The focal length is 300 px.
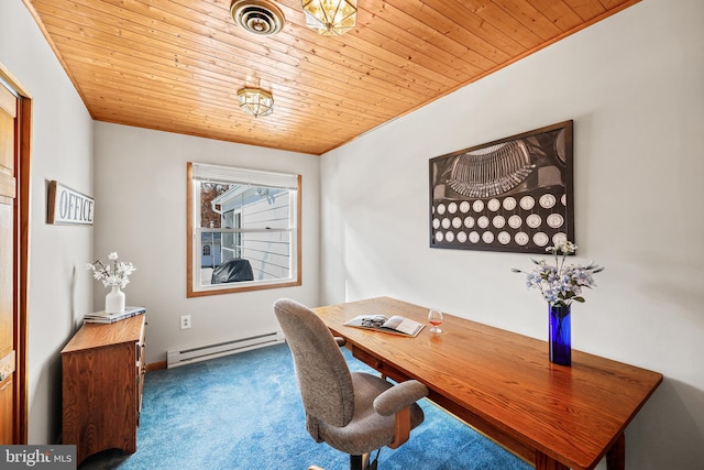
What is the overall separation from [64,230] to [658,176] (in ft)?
10.7

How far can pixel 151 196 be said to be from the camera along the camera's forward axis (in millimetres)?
2975

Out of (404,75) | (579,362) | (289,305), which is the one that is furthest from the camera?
(404,75)

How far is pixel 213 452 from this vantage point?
1.84 metres

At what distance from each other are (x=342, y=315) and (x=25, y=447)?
1702mm

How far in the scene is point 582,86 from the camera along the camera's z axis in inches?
61.7

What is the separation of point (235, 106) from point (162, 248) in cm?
163

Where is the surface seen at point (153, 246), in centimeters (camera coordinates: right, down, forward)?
(-198, 11, 299)

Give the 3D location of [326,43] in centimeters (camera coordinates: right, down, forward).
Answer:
(-15, -108, 169)

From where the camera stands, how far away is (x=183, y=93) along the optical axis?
2.25 metres

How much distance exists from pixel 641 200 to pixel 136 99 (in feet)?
10.8

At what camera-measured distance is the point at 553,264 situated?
1671mm

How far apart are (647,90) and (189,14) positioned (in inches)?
85.5

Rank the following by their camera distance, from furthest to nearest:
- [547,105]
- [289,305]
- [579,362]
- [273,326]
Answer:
1. [273,326]
2. [547,105]
3. [579,362]
4. [289,305]

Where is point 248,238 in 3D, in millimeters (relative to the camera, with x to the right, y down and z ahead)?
(-1254, 40, 3613)

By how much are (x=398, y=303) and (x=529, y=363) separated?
1.26 meters

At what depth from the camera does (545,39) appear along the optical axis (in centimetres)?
166

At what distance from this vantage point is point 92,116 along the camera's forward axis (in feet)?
8.75

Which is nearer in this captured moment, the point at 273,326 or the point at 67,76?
the point at 67,76

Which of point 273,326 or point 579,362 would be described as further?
point 273,326

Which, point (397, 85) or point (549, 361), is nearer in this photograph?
point (549, 361)

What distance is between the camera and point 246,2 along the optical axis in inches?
52.7

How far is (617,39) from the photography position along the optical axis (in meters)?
1.45
